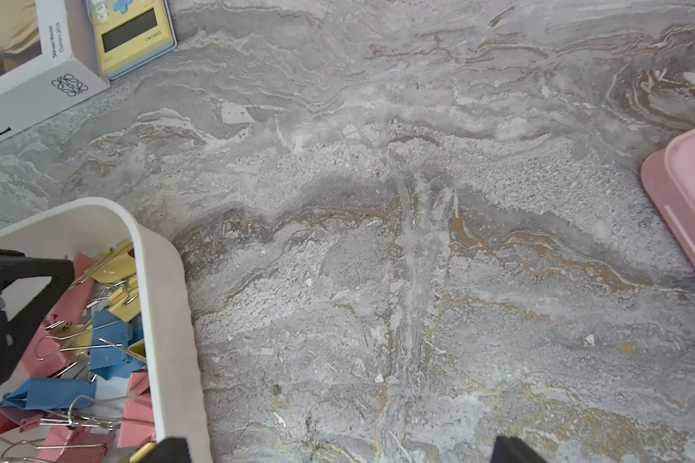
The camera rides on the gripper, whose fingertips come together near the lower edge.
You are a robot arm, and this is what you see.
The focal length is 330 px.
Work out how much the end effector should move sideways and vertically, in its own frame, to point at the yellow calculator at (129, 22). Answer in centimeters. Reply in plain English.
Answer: You'd move 21.4 centimetres to the left and 14.1 centimetres up.
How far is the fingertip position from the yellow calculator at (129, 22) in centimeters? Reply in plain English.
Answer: It measures 41.8 centimetres.
